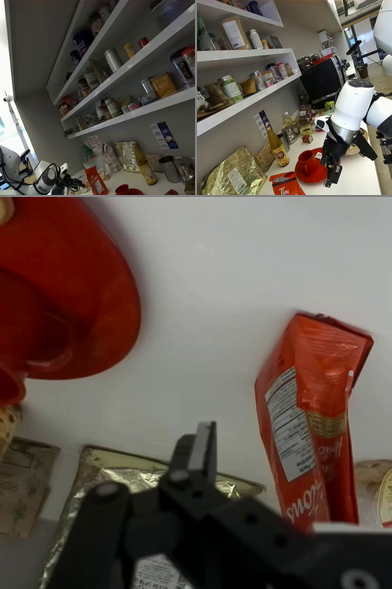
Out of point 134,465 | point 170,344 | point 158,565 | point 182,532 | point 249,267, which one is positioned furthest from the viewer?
point 134,465

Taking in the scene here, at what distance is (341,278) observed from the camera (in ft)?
0.922

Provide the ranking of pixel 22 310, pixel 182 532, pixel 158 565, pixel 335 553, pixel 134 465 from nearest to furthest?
pixel 335 553 → pixel 182 532 → pixel 22 310 → pixel 158 565 → pixel 134 465

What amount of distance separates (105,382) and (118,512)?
364mm

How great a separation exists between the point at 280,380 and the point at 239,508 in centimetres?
23.6

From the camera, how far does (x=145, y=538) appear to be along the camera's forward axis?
0.374ft

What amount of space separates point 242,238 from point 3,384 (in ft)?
0.756

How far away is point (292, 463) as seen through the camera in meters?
0.302

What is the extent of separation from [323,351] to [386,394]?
12.4cm

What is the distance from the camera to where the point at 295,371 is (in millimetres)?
293

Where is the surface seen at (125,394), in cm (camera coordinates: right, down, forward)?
(-7.8, 0.2, 46.6)

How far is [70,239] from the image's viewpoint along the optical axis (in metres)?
0.294

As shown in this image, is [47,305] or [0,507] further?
[0,507]

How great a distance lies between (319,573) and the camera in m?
0.071

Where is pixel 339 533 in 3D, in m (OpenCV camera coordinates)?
(0.034, 0.033, 0.091)

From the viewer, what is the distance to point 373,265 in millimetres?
267

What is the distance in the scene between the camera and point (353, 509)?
0.837 feet

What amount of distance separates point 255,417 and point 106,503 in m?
0.364

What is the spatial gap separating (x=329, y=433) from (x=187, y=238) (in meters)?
0.171

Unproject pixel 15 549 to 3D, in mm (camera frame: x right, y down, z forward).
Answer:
(-242, 214, 578)

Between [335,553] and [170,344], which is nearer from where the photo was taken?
[335,553]

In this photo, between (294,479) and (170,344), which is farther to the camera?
(170,344)

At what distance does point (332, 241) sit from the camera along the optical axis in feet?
0.852
